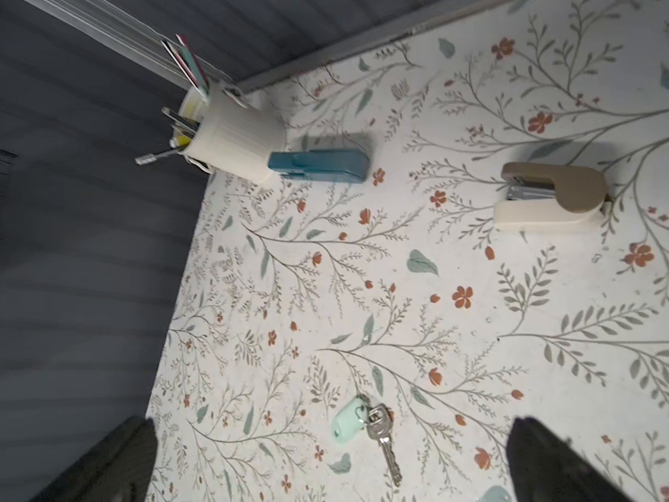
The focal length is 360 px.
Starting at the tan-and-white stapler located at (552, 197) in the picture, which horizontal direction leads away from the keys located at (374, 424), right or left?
Right.
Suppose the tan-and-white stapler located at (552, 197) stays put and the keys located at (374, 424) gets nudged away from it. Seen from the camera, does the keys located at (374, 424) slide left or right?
Left.
